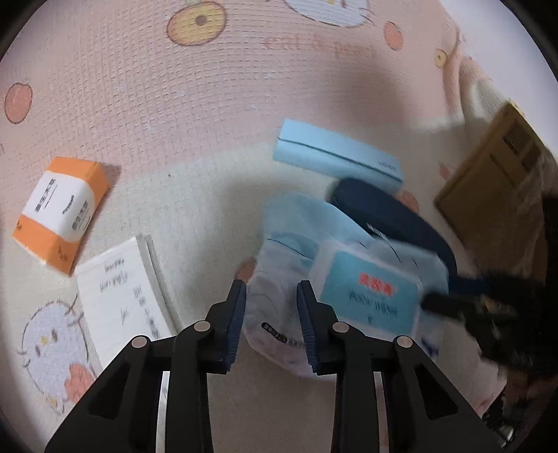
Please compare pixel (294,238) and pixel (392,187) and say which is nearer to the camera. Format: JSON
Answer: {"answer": "pixel (294,238)"}
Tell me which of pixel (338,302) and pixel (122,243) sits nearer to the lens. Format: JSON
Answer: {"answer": "pixel (338,302)"}
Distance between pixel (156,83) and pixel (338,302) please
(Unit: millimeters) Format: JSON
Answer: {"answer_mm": 271}
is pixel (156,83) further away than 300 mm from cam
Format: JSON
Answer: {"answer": false}
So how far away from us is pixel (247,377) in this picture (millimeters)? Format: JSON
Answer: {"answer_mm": 129}
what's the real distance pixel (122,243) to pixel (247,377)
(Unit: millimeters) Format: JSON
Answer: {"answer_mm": 149}
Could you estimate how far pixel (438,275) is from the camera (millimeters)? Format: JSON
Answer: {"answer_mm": 134}
